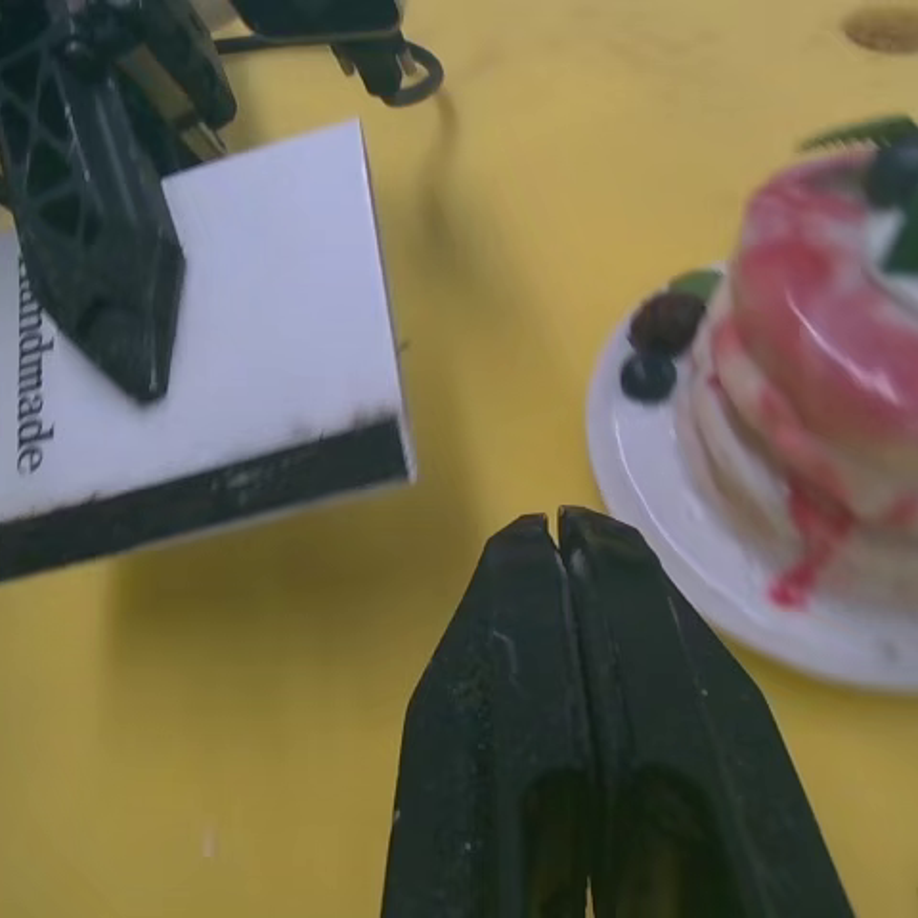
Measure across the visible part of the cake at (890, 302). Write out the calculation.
True span ~ 8.8 cm
Edge pixels: (890, 123), (890, 601)
Span in the image = 601 - 123 = 478 px
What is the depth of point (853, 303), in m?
0.122
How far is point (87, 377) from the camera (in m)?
0.135
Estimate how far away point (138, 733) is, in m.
0.149
